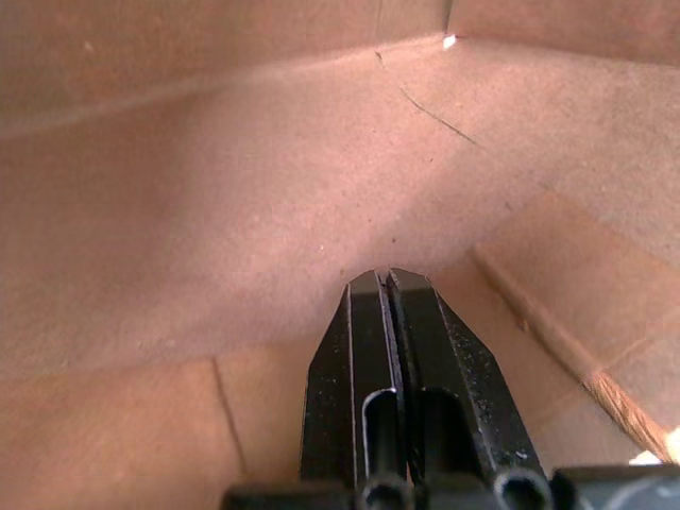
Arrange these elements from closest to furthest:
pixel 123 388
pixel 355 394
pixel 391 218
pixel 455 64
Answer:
pixel 355 394 < pixel 123 388 < pixel 391 218 < pixel 455 64

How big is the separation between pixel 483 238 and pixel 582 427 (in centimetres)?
5.2

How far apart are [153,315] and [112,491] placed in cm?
4.0

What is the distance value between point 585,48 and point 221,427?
17.2cm

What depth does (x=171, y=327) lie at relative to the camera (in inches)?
4.00

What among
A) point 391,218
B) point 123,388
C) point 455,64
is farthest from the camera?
point 455,64

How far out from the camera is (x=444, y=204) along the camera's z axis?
0.124 metres

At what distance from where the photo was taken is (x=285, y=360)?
0.313 feet

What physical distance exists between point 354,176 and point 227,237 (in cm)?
4.4

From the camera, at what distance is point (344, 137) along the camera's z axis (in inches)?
5.72

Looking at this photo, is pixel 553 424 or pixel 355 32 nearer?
pixel 553 424

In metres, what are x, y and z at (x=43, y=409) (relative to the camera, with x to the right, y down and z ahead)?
(-0.061, 0.032, 0.088)

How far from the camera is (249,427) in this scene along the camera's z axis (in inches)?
3.32

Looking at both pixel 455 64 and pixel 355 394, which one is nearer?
pixel 355 394

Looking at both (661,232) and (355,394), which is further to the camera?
(661,232)

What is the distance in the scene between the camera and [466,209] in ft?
0.398

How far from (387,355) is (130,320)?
6.7 cm

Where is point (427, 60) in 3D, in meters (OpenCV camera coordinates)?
(0.038, -0.082, 0.173)

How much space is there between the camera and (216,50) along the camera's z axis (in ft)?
0.498

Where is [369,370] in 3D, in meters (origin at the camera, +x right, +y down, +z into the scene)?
(0.005, 0.018, 0.067)

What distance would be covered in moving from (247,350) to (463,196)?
0.248 feet

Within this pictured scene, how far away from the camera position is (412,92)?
159mm

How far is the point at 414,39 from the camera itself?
17.9 cm
